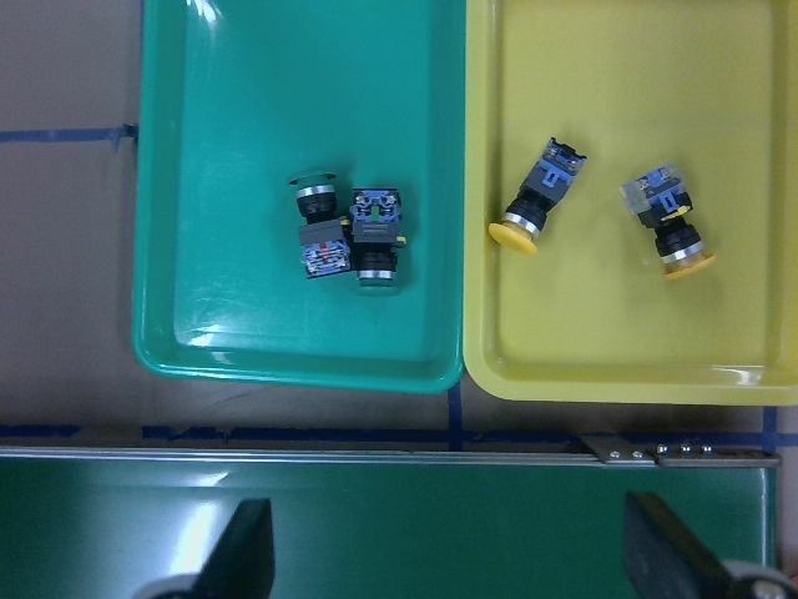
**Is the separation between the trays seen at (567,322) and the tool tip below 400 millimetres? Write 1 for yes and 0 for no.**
1

